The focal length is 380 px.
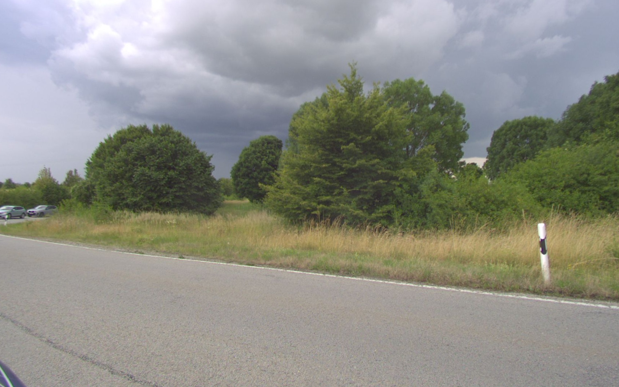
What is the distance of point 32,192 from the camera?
63.3 m

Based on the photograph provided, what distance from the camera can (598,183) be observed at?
15.5m

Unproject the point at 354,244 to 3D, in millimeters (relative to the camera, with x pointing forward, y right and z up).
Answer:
(11976, 1403, -1559)

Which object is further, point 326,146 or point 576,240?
point 326,146

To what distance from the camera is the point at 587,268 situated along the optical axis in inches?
293

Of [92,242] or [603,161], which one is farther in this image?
[603,161]

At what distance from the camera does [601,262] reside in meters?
7.76

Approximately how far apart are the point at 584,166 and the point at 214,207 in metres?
23.2

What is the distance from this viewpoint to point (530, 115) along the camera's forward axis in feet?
130

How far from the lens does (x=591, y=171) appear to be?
1626 centimetres

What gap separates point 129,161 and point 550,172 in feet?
83.4

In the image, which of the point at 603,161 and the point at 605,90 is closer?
the point at 603,161

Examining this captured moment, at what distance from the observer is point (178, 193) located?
88.8 feet

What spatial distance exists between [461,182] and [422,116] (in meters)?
6.29

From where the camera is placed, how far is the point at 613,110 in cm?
2183

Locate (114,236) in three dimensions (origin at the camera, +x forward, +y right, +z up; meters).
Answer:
(15.63, -8.04, -1.71)

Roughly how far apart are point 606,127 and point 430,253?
19.8 metres

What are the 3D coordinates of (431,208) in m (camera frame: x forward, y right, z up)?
(13.69, 4.38, -0.53)

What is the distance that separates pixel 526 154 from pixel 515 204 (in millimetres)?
25744

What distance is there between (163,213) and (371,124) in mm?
17545

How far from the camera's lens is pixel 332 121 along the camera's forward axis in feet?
47.1

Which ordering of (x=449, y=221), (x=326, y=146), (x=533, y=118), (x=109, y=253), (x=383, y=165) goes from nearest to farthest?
(x=109, y=253) → (x=449, y=221) → (x=383, y=165) → (x=326, y=146) → (x=533, y=118)

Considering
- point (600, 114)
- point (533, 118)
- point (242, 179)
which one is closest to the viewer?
point (600, 114)
